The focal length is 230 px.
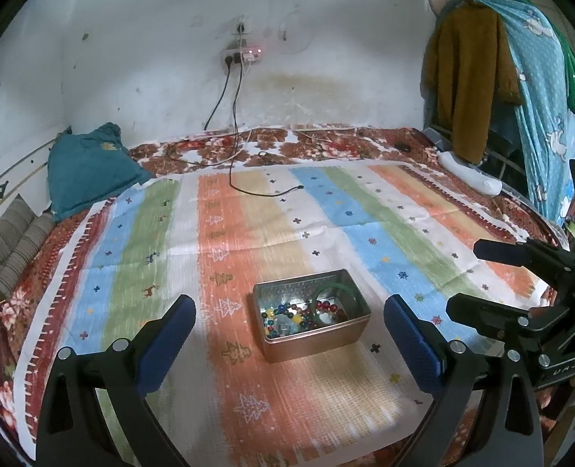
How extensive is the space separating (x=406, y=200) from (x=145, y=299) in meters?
0.74

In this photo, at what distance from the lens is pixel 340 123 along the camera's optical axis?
3.754 ft

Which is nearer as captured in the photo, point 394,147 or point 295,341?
point 295,341

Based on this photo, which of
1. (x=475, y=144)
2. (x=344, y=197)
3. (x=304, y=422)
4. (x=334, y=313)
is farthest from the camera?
(x=475, y=144)

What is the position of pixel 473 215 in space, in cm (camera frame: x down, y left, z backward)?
(-6.3, -65.6, -63.1)

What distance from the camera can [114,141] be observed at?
2.661 ft

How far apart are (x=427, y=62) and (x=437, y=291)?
1.37 meters

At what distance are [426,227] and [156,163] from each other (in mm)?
977

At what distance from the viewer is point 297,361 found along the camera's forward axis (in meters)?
0.28

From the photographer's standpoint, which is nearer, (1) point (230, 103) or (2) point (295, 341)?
(2) point (295, 341)

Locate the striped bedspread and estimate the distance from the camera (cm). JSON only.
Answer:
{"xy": [246, 400], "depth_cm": 22.4}

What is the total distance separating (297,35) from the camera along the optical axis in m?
0.80

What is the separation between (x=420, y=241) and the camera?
0.51m

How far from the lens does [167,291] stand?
0.36 m

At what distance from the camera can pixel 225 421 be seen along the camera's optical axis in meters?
0.19

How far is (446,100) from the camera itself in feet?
3.04

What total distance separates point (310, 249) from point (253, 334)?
221mm

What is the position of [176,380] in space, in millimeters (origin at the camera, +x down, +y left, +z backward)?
(187, 142, -231)
